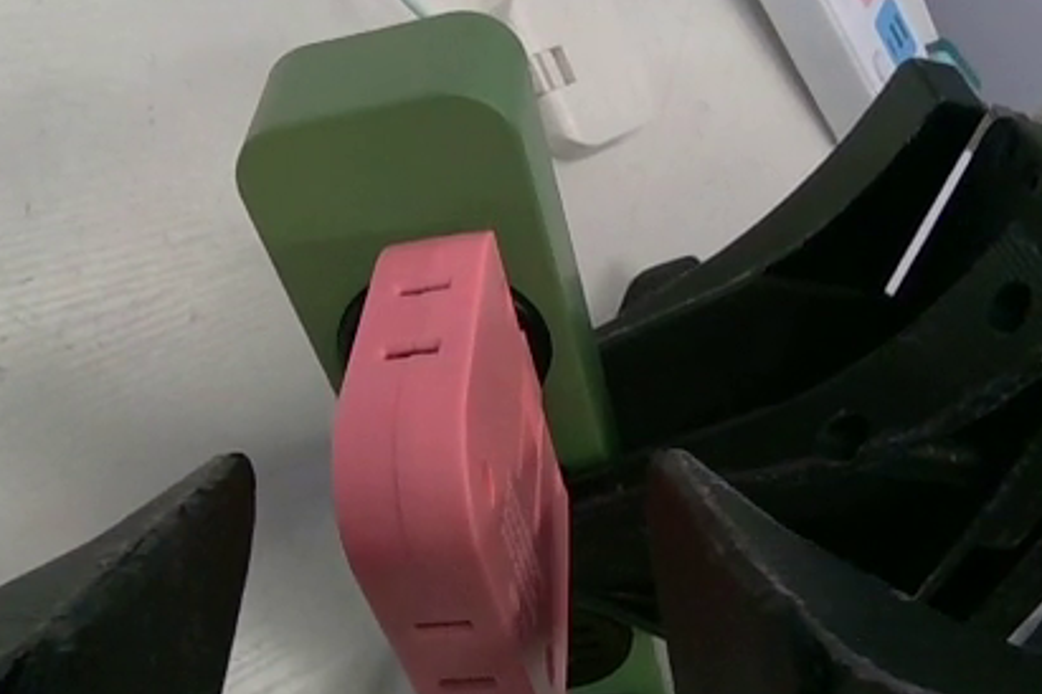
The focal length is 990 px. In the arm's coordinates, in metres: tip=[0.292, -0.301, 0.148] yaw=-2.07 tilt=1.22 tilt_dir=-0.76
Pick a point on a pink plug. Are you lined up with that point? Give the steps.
Pink plug: at (450, 492)
Spot straight below the gripper: (453, 467)
Gap right in the image ≈ -0.021 m
Gap up in the image ≈ -0.008 m
Image right, in the arm's axes = (cos(yaw), sin(yaw)) = (cos(-2.07), sin(-2.07)) = (-0.479, -0.878)
Image up, in the arm's axes = (-sin(yaw), cos(yaw)) = (0.878, -0.479)
Move = gap right · image right + gap up · image up = -0.021 · (-0.479, -0.878) + (-0.008) · (0.878, -0.479) = (0.003, 0.022) m
New position = tip + move = (0.292, -0.301) + (0.003, 0.022) = (0.295, -0.279) m
Length of the move = √(0.003² + 0.022²) = 0.022 m
Lined up (within 0.02 m)? 0.022 ≥ 0.02, so no
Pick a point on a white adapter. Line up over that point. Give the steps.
White adapter: at (597, 100)
Spot straight below the gripper: (453, 467)
Gap right in the image ≈ 0.143 m
Gap up in the image ≈ 0.164 m
Image right, in the arm's axes = (cos(yaw), sin(yaw)) = (cos(-2.07), sin(-2.07)) = (-0.479, -0.878)
Image up, in the arm's axes = (-sin(yaw), cos(yaw)) = (0.878, -0.479)
Move = gap right · image right + gap up · image up = 0.143 · (-0.479, -0.878) + 0.164 · (0.878, -0.479) = (0.075, -0.204) m
New position = tip + move = (0.292, -0.301) + (0.075, -0.204) = (0.367, -0.505) m
Length of the move = √(0.075² + (-0.204)²) = 0.217 m
Lined up already (within 0.02 m)? 0.217 ≥ 0.02, so no
